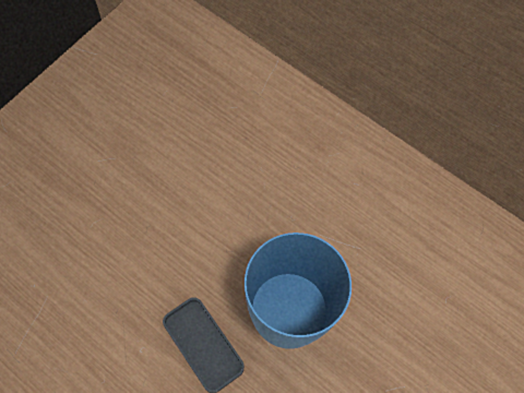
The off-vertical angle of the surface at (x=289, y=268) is 6°.
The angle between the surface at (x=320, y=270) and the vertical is 5°.
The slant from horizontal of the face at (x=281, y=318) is 0°.
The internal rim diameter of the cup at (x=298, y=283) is 7.9 centimeters.
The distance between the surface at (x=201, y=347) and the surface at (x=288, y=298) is 8.9 centimeters.
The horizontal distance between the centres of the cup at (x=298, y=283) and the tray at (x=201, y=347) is 8.2 centimeters.
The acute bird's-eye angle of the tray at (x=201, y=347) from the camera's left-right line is 54°.
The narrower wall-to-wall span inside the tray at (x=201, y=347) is 3.5 centimeters.
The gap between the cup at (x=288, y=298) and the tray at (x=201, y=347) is 2.5 centimeters.
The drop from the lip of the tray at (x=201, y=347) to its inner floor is 0.8 centimeters.
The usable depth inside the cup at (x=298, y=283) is 8.9 centimeters.
